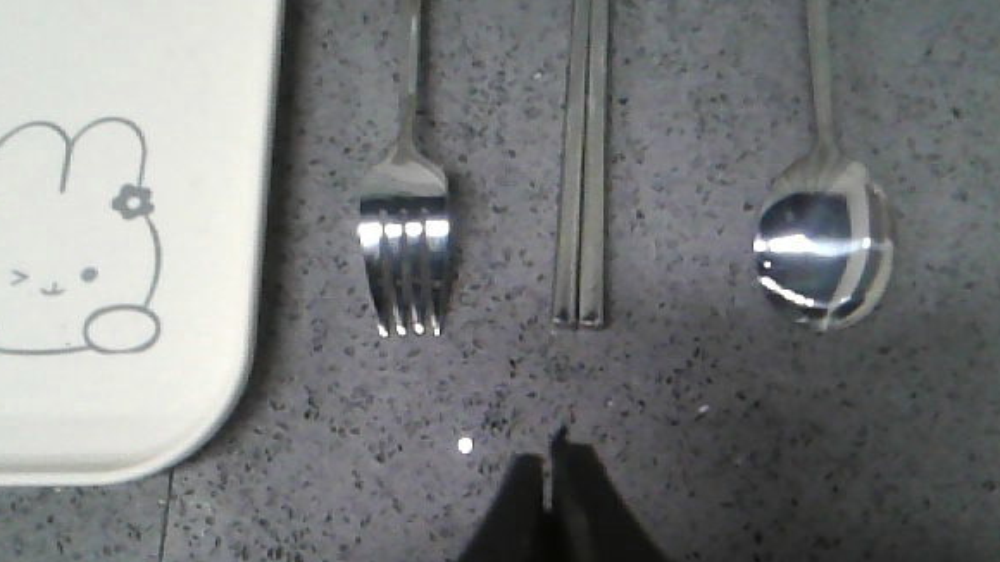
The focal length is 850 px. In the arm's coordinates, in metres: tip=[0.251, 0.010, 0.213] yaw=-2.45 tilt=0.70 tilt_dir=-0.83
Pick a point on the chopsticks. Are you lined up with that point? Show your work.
Chopsticks: at (587, 130)
Spot straight below the gripper: (577, 546)
Gap right in the image: about 0.007 m
Gap up in the image: about 0.115 m
Image right, in the arm's axes = (cos(yaw), sin(yaw)) = (cos(-2.45), sin(-2.45)) = (-0.770, -0.638)
Image up, in the arm's axes = (-sin(yaw), cos(yaw)) = (0.638, -0.770)
Move = gap right * image right + gap up * image up = 0.007 * (-0.770, -0.638) + 0.115 * (0.638, -0.770) = (0.068, -0.093) m
New position = tip + move = (0.251, 0.010) + (0.068, -0.093) = (0.319, -0.083) m
Distance to move = sqrt(0.068^2 + (-0.093)^2) = 0.115 m
Lined up (within 0.02 m)? 0.115 >= 0.02, so no
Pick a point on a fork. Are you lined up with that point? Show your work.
Fork: at (407, 233)
Spot straight below the gripper: (577, 546)
Gap right in the image: about -0.042 m
Gap up in the image: about 0.081 m
Image right, in the arm's axes = (cos(yaw), sin(yaw)) = (cos(-2.45), sin(-2.45)) = (-0.770, -0.638)
Image up, in the arm's axes = (-sin(yaw), cos(yaw)) = (0.638, -0.770)
Move = gap right * image right + gap up * image up = -0.042 * (-0.770, -0.638) + 0.081 * (0.638, -0.770) = (0.084, -0.036) m
New position = tip + move = (0.251, 0.010) + (0.084, -0.036) = (0.335, -0.026) m
Distance to move = sqrt(0.084^2 + (-0.036)^2) = 0.091 m
Lined up (within 0.02 m)? 0.091 >= 0.02, so no
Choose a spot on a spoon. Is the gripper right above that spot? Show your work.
Spoon: at (823, 242)
Spot straight below the gripper: (577, 546)
Gap right in the image: about 0.070 m
Gap up in the image: about 0.078 m
Image right, in the arm's axes = (cos(yaw), sin(yaw)) = (cos(-2.45), sin(-2.45)) = (-0.770, -0.638)
Image up, in the arm's axes = (-sin(yaw), cos(yaw)) = (0.638, -0.770)
Move = gap right * image right + gap up * image up = 0.070 * (-0.770, -0.638) + 0.078 * (0.638, -0.770) = (-0.004, -0.105) m
New position = tip + move = (0.251, 0.010) + (-0.004, -0.105) = (0.247, -0.095) m
Distance to move = sqrt((-0.004)^2 + (-0.105)^2) = 0.105 m
Lined up (within 0.02 m)? 0.105 >= 0.02, so no
